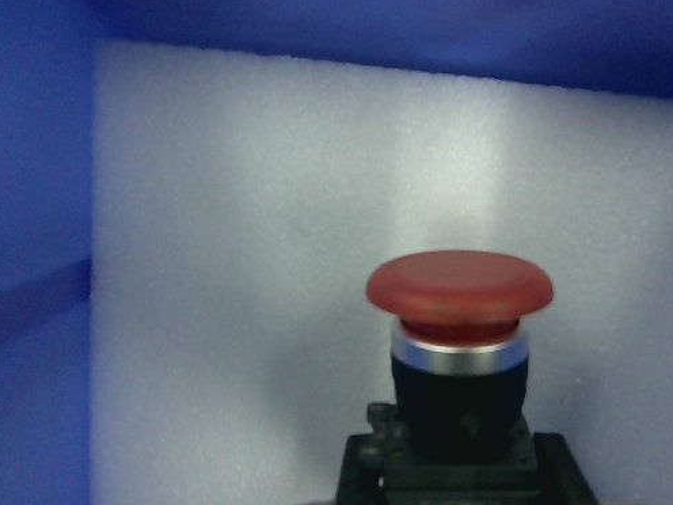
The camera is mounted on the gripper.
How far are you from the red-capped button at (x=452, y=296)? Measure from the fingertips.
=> About 0.06m
